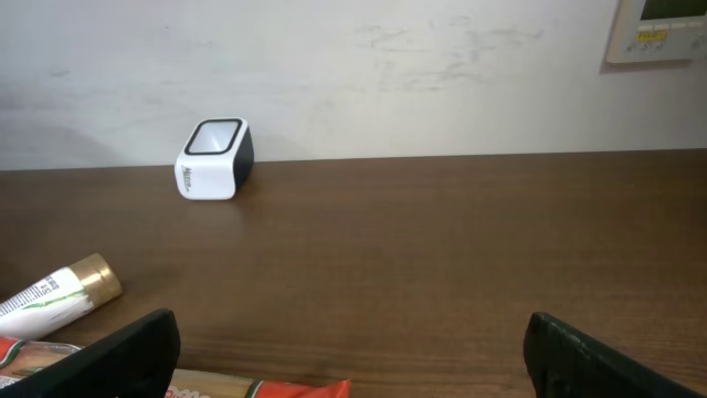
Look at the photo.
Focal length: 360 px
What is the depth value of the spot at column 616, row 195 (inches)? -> 18.3 in
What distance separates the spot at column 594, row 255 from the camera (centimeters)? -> 36.5 cm
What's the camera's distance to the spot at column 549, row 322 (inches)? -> 3.3 in
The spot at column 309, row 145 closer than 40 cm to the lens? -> no
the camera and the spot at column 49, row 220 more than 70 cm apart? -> no
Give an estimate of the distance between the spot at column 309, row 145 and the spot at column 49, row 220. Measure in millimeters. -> 406 mm
